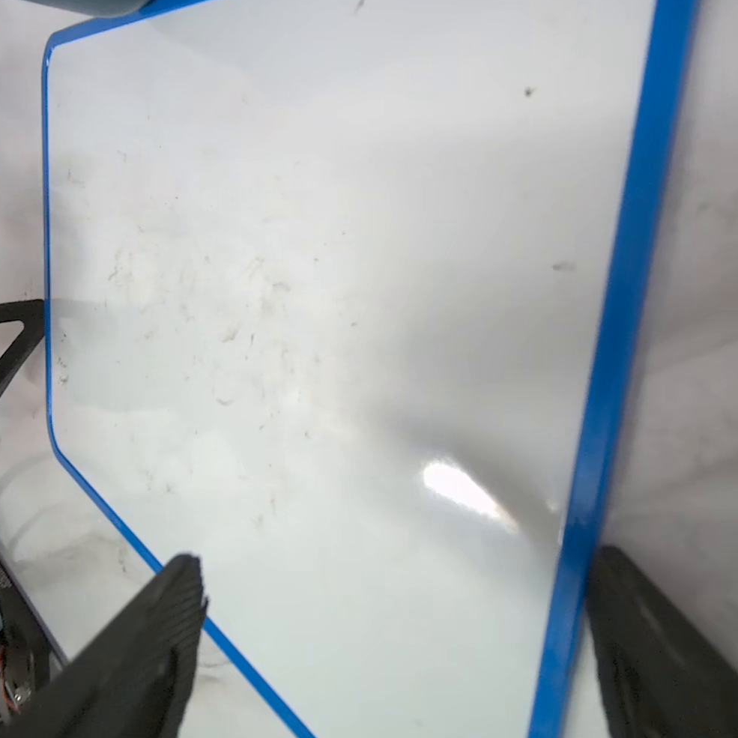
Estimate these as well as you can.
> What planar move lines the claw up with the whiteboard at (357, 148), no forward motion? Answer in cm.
1.0cm left, 6.5cm up
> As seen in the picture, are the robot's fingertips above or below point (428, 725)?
above
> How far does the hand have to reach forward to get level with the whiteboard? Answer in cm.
about 6.6cm
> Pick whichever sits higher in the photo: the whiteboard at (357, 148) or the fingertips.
the whiteboard at (357, 148)
